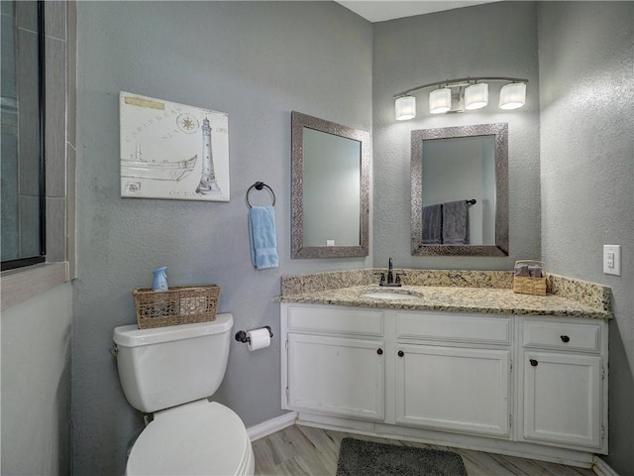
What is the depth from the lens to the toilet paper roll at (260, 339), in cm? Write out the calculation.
Edges: (247, 342), (271, 342)
True size across the line of sight ≈ 12.4 cm
Size in pixels = 271 − 247 = 24 px
Focal length ≈ 330 px
Distance from the camera = focal length × true size / size in pixels = 330 × 12.4 / 24 = 170.5 cm
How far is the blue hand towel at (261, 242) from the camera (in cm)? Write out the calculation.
Edges: (261, 206), (265, 269)
True size across the line of sight ≈ 34.7 cm
Size in pixels = √((265 − 261)² + (269 − 206)²) = 63 px
Distance from the camera = focal length × true size / size in pixels = 330 × 34.7 / 63 = 181.8 cm
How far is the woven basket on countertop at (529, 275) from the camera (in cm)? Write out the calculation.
Edges: (529, 259), (529, 294)
True size across the line of sight ≈ 21.0 cm
Size in pixels = 294 − 259 = 35 px
Distance from the camera = focal length × true size / size in pixels = 330 × 21.0 / 35 = 198.0 cm
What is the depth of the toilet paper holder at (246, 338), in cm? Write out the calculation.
Edges: (234, 337), (272, 332)
True size across the line of sight ≈ 20.7 cm
Size in pixels = √((272 − 234)² + (337 − 332)²) = 38 px
Distance from the camera = focal length × true size / size in pixels = 330 × 20.7 / 38 = 179.8 cm
